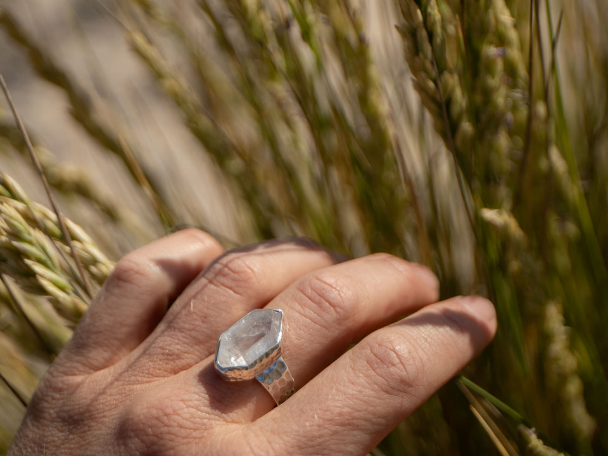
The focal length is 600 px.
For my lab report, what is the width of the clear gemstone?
0.010 m.
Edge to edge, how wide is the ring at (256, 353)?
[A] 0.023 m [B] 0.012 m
A
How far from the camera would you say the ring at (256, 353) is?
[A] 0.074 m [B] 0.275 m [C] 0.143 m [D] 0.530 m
C
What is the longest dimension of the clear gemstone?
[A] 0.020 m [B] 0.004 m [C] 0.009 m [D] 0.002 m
A
